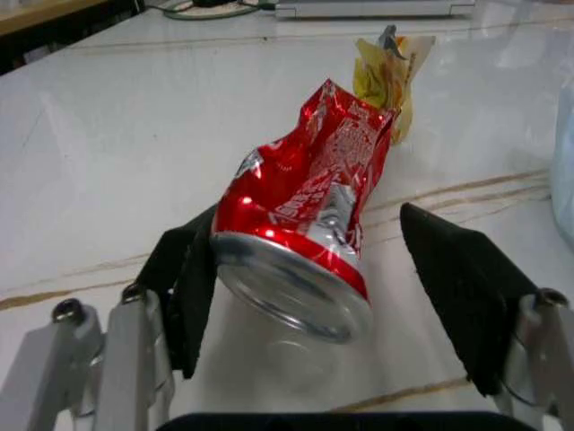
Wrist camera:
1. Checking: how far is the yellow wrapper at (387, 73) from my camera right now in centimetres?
18.6 centimetres.
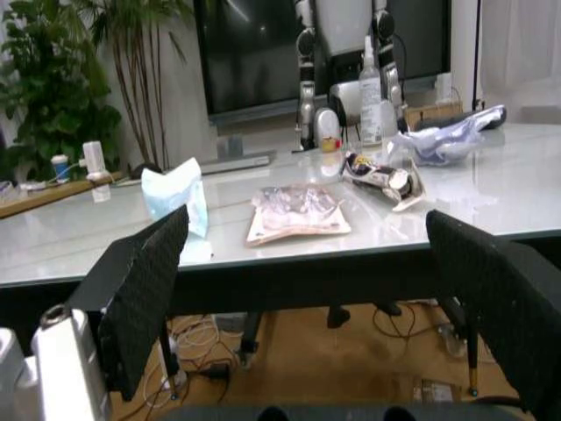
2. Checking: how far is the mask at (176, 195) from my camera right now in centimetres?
35.6 centimetres.
